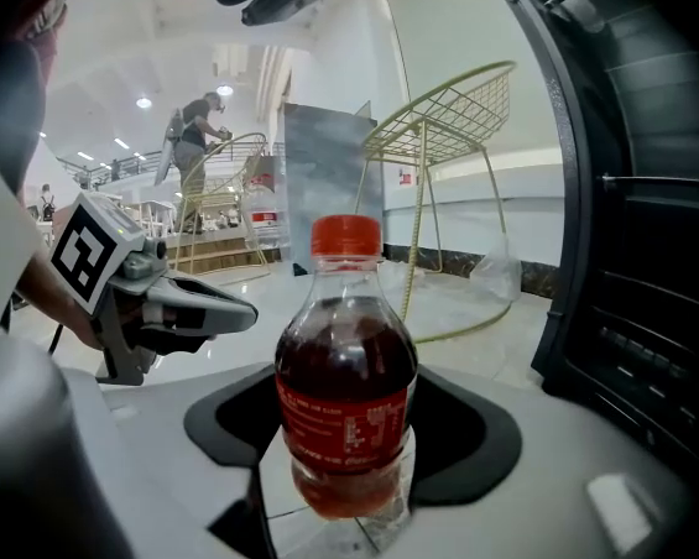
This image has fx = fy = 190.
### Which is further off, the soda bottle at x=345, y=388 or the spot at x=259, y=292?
the spot at x=259, y=292

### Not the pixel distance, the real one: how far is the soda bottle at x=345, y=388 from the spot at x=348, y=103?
67.1 in

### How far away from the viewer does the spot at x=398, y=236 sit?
36.9 in

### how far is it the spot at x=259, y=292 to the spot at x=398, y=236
28.0 in

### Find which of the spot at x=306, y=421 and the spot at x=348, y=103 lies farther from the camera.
the spot at x=348, y=103

